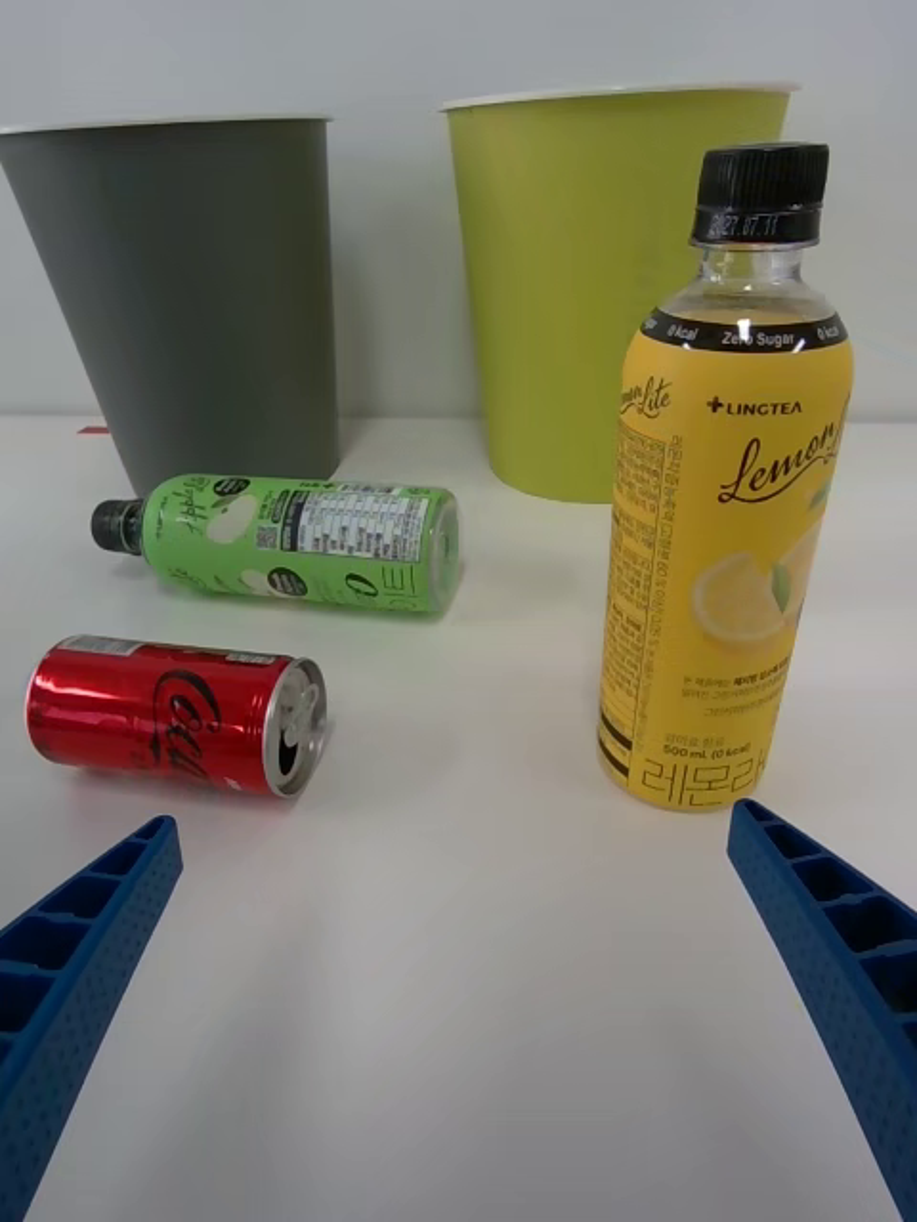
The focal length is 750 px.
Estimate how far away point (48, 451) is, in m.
0.646
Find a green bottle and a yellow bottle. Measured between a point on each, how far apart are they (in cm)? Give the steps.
Green bottle: at (285, 543), depth ≈ 37.4 cm
Yellow bottle: at (726, 518), depth ≈ 20.8 cm
Offset across the image ≈ 16.0 cm
Depth offset = 37.4 - 20.8 = 16.6 cm
Straight-line distance = sqrt(offset across the image^2 + depth offset^2) = sqrt(16.0^2 + 16.6^2) = 23.1 cm
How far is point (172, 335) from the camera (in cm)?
43.8
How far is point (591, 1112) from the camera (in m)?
0.193
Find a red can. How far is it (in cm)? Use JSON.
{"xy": [176, 715], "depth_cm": 26.8}
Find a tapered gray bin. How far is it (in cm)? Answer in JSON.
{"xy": [191, 289], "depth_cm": 42.5}
